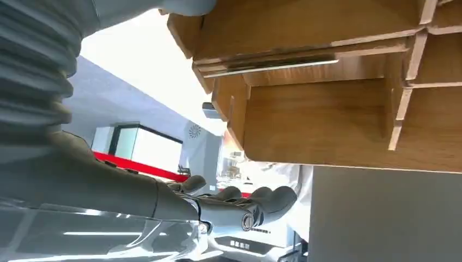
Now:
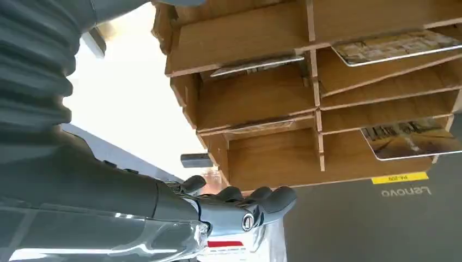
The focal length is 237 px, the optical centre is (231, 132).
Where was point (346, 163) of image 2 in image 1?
[439, 143]
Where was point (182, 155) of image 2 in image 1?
[204, 103]
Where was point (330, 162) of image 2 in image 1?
[408, 139]
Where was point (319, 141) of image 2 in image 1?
[402, 99]
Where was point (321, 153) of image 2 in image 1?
[399, 121]
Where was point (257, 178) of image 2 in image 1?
[284, 146]
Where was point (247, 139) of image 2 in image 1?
[279, 86]
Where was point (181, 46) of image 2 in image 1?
out of view
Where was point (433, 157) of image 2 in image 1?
out of view
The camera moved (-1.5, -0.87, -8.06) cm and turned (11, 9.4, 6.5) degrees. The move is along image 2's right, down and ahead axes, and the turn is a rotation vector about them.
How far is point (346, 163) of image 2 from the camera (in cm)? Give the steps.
In image 1: (439, 143)
Lens distortion: small
With the camera's turn undone = (439, 143) rotated by (-11, -9.4, -6.5) degrees = (383, 166)
Shift in x = 383 - 346 = 37 px
Pixels from centre = 383 - 231 = 152 px
Depth = (focal length · move right - pixels from centre · move ahead) / shift = (237 · (-1.5) - 152 · (-8.06)) / 37 = (-355.5 - (-1225.12)) / 37 = 869.62 / 37 = 23.5 cm
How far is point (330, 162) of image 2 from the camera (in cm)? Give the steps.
In image 1: (408, 139)
Lens distortion: small
With the camera's turn undone = (408, 139) rotated by (-11, -9.4, -6.5) degrees = (358, 166)
Shift in x = 358 - 330 = 28 px
Pixels from centre = 358 - 231 = 127 px
Depth = (focal length · move right - pixels from centre · move ahead) / shift = (237 · (-1.5) - 127 · (-8.06)) / 28 = (-355.5 - (-1023.62)) / 28 = 668.12 / 28 = 23.9 cm
